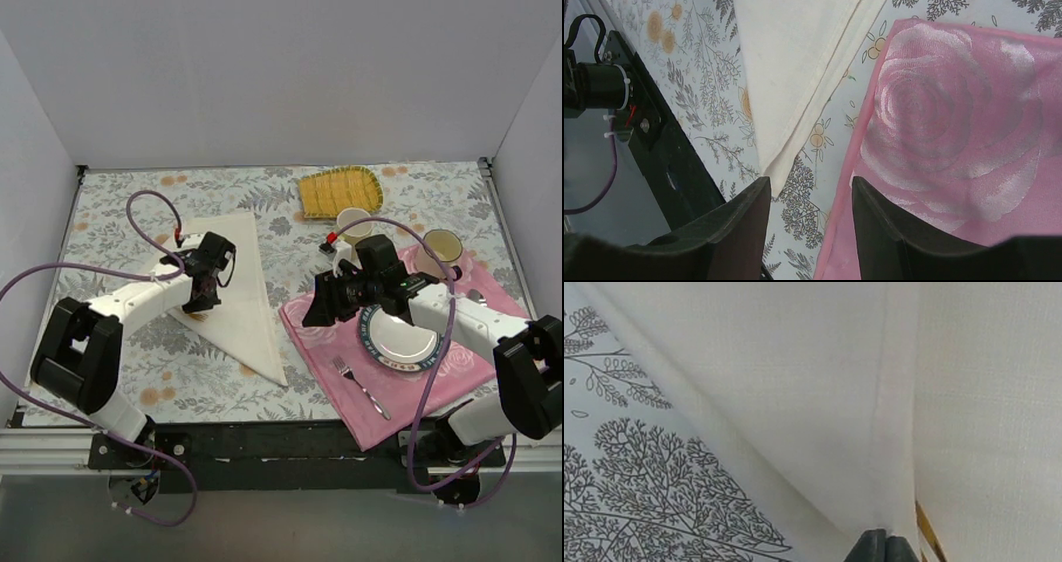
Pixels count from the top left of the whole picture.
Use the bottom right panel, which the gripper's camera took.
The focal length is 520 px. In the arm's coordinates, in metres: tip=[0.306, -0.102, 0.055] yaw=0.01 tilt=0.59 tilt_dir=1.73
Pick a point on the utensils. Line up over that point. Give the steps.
Utensils: pixel (926, 524)
Where the gripper would land: (896, 510)
Offset right in the image: about 0.011 m
Offset up in the image: about -0.006 m
Image right, in the arm's axes = (cos(yaw), sin(yaw)) = (cos(0.01), sin(0.01)) = (1.000, 0.010)
Image up, in the arm's axes = (-sin(yaw), cos(yaw)) = (-0.010, 1.000)
Move = offset right * image right + offset up * image up = 0.011 * (1.000, 0.010) + (-0.006) * (-0.010, 1.000) = (0.011, -0.006) m
Target = tip + move = (0.306, -0.102) + (0.011, -0.006) = (0.317, -0.108) m
Distance to move = sqrt(0.011^2 + (-0.006)^2) = 0.013 m
Lined up to begin with (within 0.02 m)? 0.013 < 0.02, so yes
